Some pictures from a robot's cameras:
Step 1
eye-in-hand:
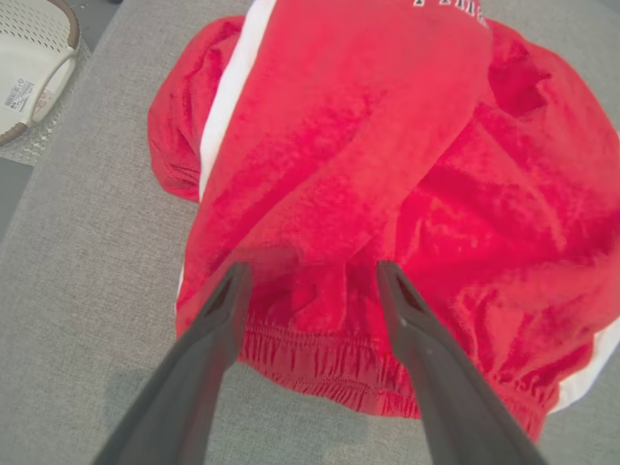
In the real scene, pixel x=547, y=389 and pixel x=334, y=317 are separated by 0.099 m, point to point.
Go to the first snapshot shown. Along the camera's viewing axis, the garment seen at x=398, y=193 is 0.115 m out.
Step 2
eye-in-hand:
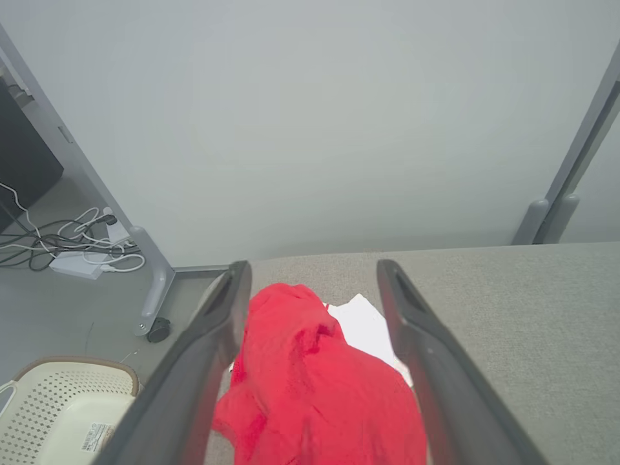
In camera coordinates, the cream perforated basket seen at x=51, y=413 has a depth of 0.687 m.
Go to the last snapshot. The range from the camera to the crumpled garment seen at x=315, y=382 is 0.270 m.
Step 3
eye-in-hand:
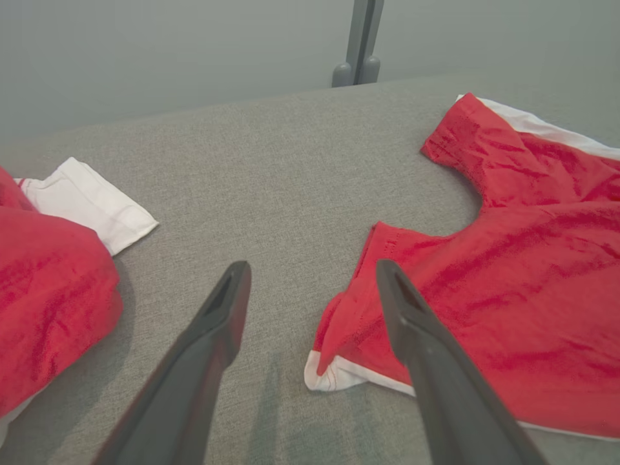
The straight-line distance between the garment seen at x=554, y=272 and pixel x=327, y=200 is 0.185 m.
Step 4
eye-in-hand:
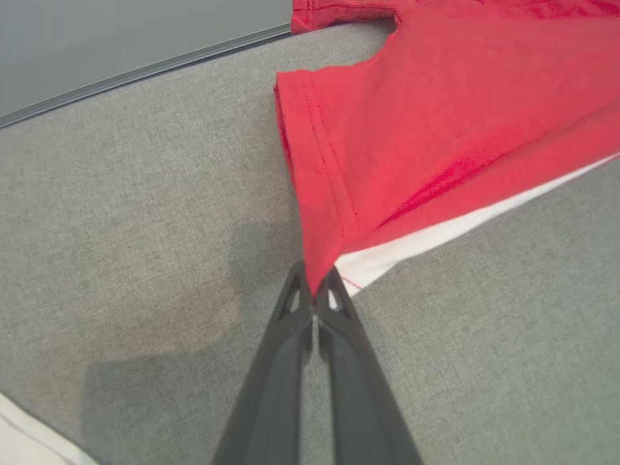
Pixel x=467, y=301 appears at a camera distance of 0.169 m.
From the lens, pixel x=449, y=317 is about 0.166 m away.
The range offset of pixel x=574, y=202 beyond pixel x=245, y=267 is 0.034 m.
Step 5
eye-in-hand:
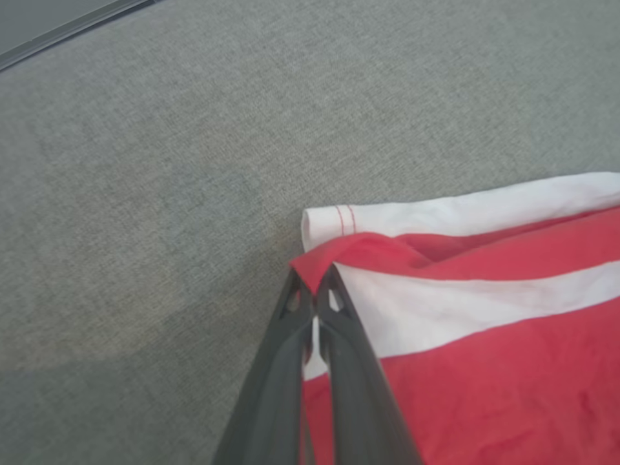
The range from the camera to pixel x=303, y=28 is 0.172 m.
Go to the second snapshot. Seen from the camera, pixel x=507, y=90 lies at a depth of 0.529 m.
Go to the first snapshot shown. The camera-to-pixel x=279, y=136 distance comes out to 0.117 m.
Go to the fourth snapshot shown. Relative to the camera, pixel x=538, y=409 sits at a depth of 0.166 m.
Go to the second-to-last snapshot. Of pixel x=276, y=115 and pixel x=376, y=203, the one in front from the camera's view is pixel x=376, y=203.
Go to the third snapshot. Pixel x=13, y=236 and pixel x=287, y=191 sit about 0.187 m from each other.
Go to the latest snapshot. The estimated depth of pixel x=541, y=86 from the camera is 0.194 m.
